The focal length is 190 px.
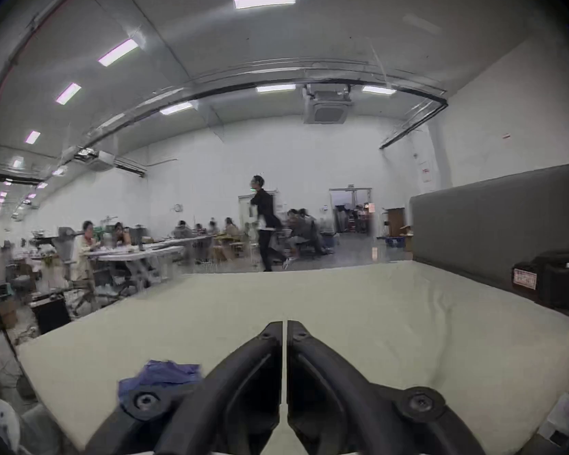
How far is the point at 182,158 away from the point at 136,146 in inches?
115.39

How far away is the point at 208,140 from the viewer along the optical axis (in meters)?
7.279

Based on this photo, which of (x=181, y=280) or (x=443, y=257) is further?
(x=181, y=280)

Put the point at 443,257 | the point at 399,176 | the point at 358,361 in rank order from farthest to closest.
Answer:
the point at 399,176 > the point at 443,257 > the point at 358,361

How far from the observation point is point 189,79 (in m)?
3.973

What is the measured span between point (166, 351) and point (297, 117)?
8375mm

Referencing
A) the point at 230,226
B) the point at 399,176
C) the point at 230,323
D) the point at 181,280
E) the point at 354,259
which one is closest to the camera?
the point at 230,323

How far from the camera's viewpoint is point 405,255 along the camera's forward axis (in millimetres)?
4161

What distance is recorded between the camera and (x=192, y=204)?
289.25 inches

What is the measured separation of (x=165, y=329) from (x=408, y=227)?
5.403 meters

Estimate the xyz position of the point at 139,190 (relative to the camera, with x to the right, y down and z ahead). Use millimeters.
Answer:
(-6701, -1794, 7354)

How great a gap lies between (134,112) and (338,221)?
8.439 metres

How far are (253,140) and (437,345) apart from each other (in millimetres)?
8068

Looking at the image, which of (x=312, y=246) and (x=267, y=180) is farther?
(x=267, y=180)

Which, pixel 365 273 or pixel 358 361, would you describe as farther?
pixel 365 273

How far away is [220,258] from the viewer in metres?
5.048

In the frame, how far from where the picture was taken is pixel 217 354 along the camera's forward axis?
460 millimetres

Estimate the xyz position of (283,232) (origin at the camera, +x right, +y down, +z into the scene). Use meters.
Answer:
(-0.015, 0.120, 4.424)

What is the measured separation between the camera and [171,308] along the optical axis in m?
0.797

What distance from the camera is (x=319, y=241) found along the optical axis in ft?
16.132

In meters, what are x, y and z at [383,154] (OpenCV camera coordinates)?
(4.147, -3.114, 7.165)

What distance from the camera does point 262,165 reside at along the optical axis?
23.938ft

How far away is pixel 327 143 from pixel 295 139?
1.287 meters
